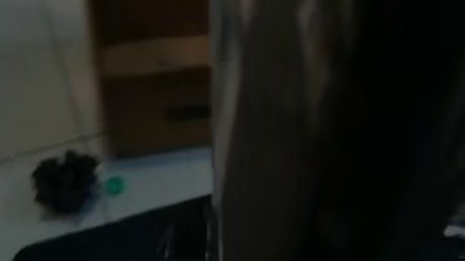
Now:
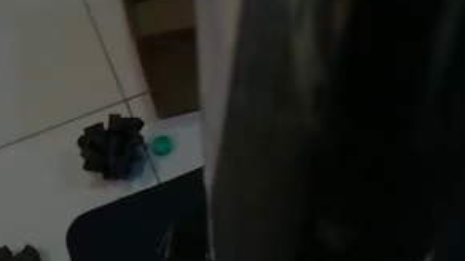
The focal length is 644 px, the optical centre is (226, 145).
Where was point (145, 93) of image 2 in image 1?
[103, 133]
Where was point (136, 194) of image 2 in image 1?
[84, 231]
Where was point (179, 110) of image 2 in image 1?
[133, 153]
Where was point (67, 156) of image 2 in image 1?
[19, 188]
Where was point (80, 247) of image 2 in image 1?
out of view
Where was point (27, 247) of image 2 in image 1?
out of view
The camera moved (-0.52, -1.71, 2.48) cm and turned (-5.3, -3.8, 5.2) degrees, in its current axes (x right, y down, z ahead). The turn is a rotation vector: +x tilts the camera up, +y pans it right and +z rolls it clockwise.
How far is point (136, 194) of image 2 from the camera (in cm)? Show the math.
In image 1: (84, 231)
Lens distortion: small
With the camera's turn undone = (84, 231) rotated by (5.3, 3.8, -5.2) degrees = (135, 181)
Shift in y = 181 - 194 = -13 px
Pixels from centre = 181 - 145 = 36 px
Depth = (focal length * move down - pixels from centre * move ahead) / shift = (644 * (-1.71) - 36 * 2.48) / (-13) = (-1101.24 - 89.28) / (-13) = -1190.52 / (-13) = 91.6 cm
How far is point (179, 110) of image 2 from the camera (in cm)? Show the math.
In image 1: (133, 153)
Lens distortion: small
With the camera's turn undone = (133, 153) rotated by (5.3, 3.8, -5.2) degrees = (174, 100)
Shift in y = 100 - 110 = -10 px
Pixels from centre = 100 - 145 = -45 px
Depth = (focal length * move down - pixels from centre * move ahead) / shift = (644 * (-1.71) - (-45) * 2.48) / (-10) = (-1101.24 - (-111.6)) / (-10) = -989.64 / (-10) = 99.0 cm
